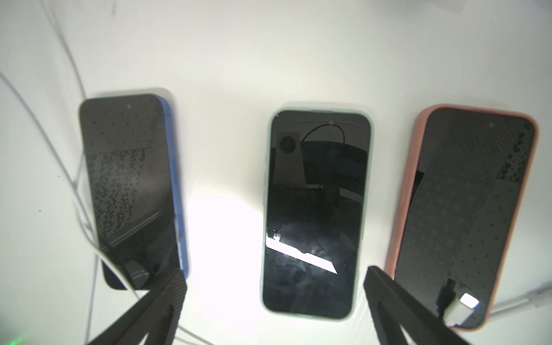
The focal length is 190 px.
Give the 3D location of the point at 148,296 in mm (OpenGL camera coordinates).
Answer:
(-48, -45, -73)

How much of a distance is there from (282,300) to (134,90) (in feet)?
0.640

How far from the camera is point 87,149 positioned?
5.99 inches

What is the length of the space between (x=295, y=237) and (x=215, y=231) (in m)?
0.066

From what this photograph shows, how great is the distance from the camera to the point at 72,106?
15.9cm

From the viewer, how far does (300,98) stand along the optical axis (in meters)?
0.147

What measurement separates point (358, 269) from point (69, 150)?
25.3 cm

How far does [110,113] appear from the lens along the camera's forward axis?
0.148 metres

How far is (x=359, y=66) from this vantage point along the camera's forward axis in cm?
14.3

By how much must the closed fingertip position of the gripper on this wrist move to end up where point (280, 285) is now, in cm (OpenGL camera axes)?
(0.5, -3.4, -5.5)

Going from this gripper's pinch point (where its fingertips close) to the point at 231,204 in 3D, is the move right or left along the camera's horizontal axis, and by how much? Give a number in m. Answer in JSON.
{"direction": "left", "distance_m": 0.034}

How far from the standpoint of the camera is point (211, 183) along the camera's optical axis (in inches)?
6.14

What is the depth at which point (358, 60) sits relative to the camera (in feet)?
0.467

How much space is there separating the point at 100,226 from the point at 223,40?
0.171m

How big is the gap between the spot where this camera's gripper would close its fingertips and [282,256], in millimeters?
55

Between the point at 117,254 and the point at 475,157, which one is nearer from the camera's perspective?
the point at 475,157

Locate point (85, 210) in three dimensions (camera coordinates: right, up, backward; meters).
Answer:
(-0.161, -0.034, -0.165)

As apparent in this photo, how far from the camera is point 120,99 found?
0.479 feet

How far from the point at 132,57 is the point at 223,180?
0.116 meters

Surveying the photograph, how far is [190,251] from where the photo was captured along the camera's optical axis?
0.162 meters

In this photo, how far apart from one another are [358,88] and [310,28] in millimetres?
55

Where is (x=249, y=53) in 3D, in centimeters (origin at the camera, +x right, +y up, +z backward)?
(-1.8, 8.1, -14.7)

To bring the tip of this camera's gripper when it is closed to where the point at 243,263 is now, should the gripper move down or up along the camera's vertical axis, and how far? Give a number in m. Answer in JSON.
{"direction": "down", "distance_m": 0.022}
